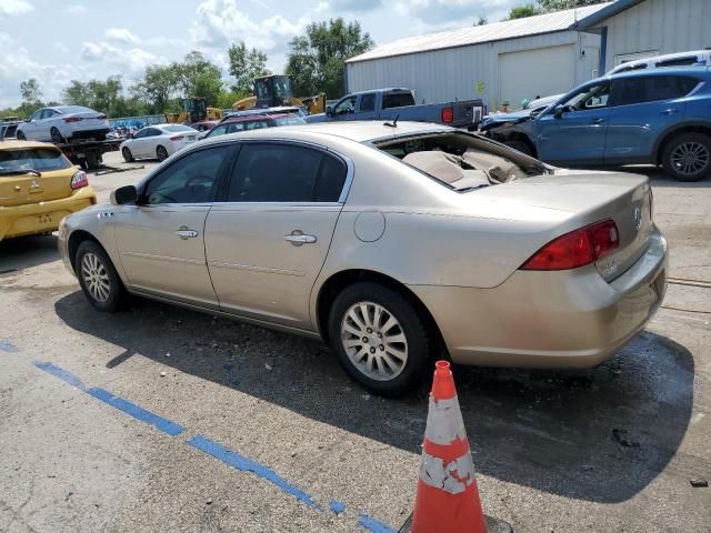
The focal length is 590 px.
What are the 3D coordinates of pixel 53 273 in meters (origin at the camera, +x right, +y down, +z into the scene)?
(-3.59, 0.09, 7.08)

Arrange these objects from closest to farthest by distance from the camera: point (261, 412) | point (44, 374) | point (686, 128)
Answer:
point (261, 412)
point (44, 374)
point (686, 128)

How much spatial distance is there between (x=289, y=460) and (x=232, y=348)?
159cm

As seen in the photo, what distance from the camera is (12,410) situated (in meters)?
3.75

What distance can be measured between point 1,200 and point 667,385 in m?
7.50

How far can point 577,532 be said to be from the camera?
2.35m

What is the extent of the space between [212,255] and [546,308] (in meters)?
2.27

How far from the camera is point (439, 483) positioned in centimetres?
220

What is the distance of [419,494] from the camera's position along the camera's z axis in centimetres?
226

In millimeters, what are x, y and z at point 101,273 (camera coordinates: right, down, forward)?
(-2225, 63, 5215)

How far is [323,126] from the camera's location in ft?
13.4

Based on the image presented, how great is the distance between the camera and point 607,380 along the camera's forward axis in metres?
3.49

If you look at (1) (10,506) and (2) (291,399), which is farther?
(2) (291,399)

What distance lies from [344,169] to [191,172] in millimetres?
1476

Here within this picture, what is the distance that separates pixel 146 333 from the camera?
484 cm

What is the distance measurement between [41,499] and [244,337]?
1.96 metres

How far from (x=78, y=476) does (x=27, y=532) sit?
1.28 ft

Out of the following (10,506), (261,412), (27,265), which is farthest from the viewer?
(27,265)

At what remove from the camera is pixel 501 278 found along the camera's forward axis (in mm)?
2814

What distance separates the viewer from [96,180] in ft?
58.2

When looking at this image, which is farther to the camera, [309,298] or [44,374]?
[44,374]

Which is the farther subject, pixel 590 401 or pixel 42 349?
pixel 42 349

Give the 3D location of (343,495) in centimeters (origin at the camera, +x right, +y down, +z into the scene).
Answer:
(-5, 104, 269)
